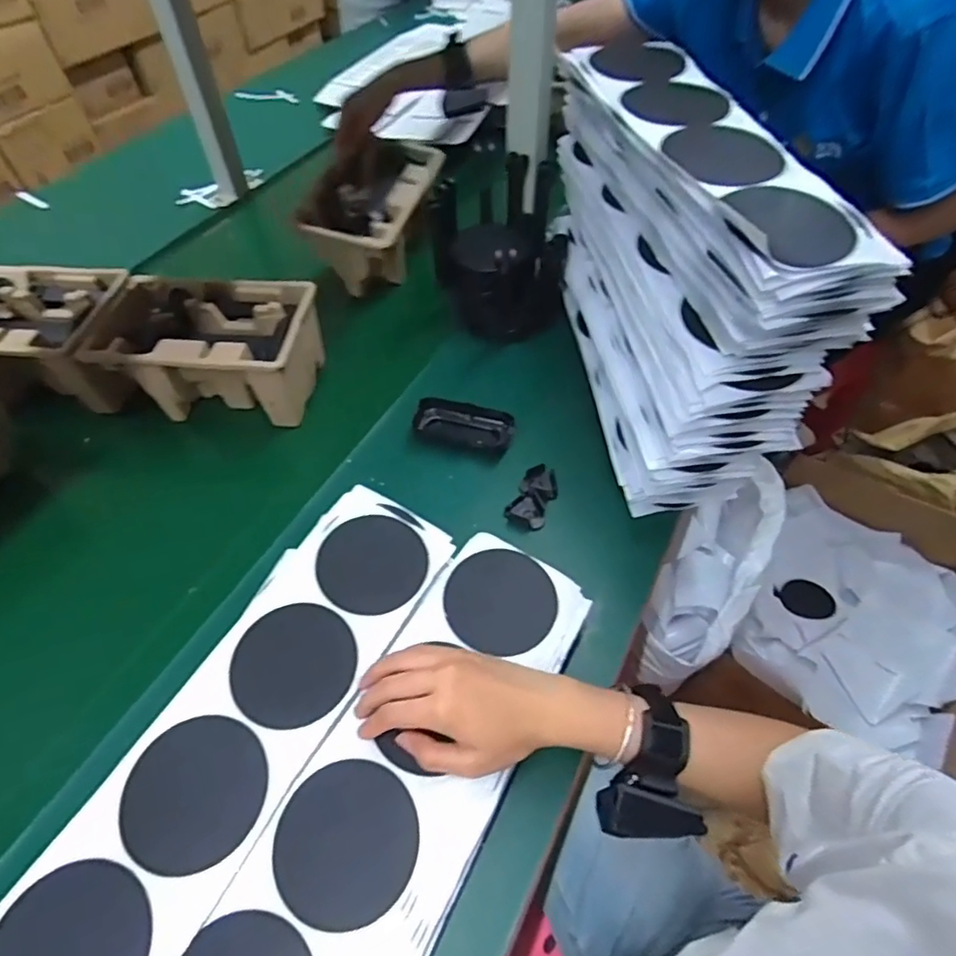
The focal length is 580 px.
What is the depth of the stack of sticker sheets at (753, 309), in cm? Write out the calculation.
Edges: (664, 42), (664, 512)
Real size ≈ 46.5 cm
Apparent size = 512 − 42 = 470 px
Distance = focal length × real size ÷ apparent size = 580 × 46.5 ÷ 470 = 57.4 cm
